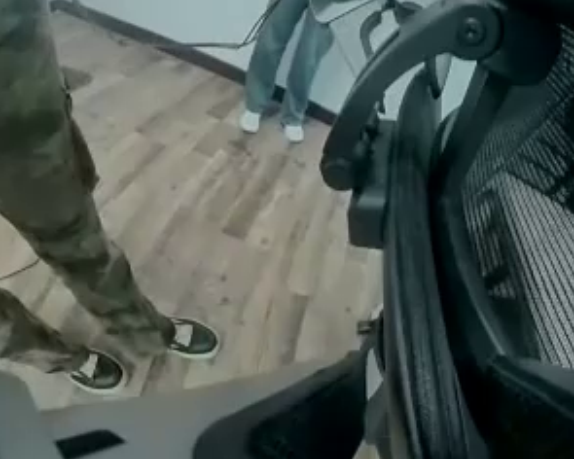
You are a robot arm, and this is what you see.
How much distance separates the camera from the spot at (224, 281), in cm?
Somewhere near 105.0 centimeters.
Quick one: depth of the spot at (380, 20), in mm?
Approximately 252 millimeters.
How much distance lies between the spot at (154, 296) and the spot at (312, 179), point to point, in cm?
I get 82.5 centimeters.
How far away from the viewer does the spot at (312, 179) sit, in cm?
142.2 centimeters or so.
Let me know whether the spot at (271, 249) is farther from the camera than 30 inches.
yes
